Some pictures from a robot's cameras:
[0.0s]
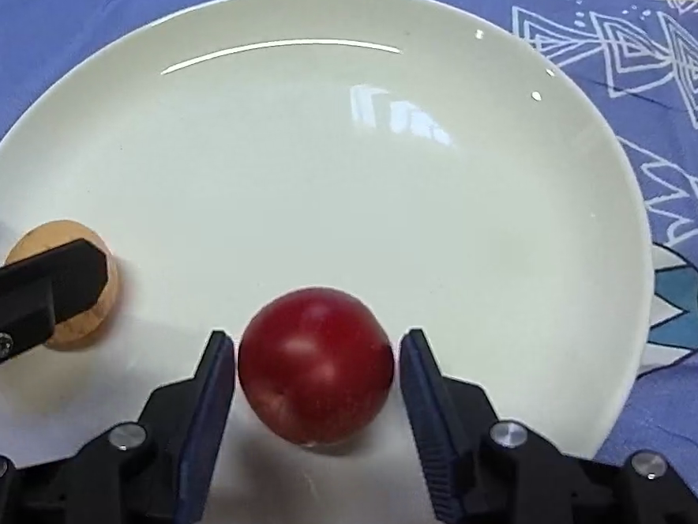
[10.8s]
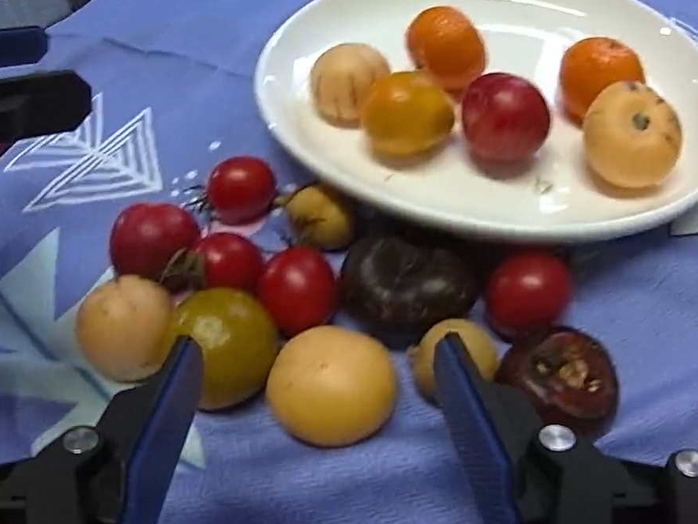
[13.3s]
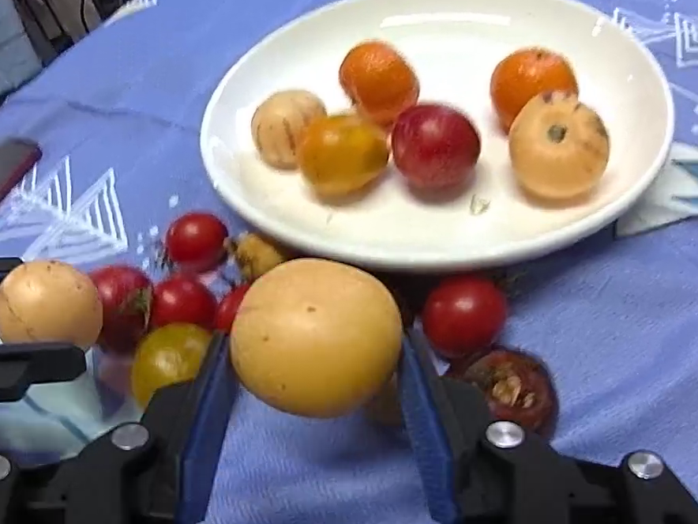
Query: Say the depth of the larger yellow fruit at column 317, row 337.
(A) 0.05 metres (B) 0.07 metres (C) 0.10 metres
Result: (C)
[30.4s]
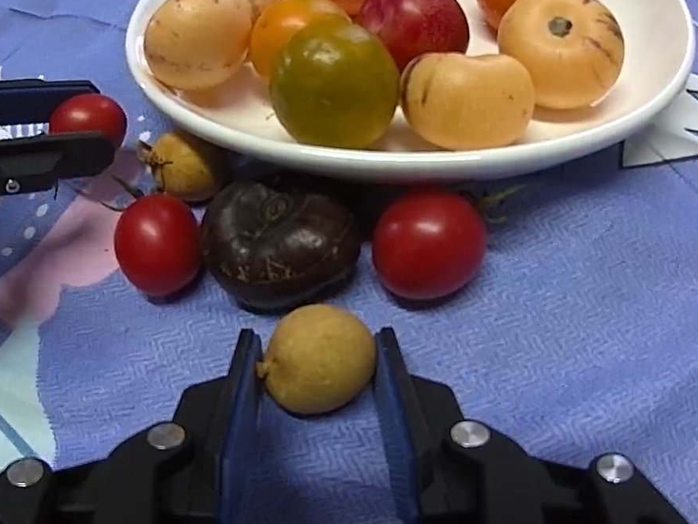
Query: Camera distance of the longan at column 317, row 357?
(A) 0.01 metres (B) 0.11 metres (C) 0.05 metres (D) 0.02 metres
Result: (B)
